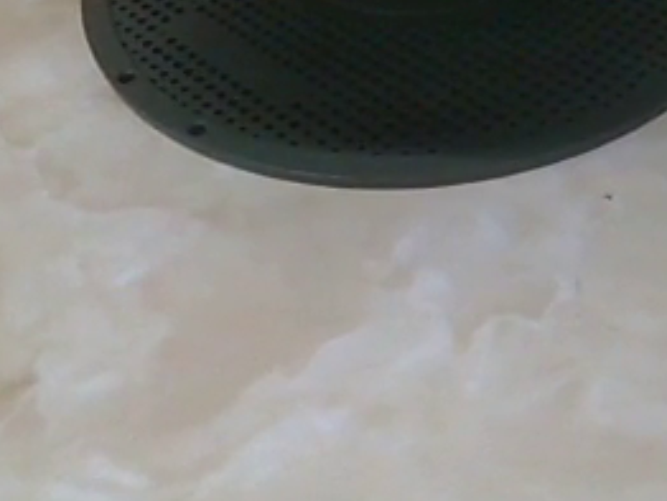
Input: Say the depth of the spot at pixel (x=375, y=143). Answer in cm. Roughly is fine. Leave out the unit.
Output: 23
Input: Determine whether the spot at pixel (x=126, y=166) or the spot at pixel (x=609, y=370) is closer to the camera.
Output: spot at pixel (x=609, y=370)
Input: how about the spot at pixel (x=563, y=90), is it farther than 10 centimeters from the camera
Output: Yes
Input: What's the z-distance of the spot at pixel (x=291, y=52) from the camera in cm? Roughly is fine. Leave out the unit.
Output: 26
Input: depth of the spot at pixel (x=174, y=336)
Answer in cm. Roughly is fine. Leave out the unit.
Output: 21
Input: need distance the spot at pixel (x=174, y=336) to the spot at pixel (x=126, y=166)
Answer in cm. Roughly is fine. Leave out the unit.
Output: 5
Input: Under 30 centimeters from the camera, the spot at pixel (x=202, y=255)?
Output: Yes
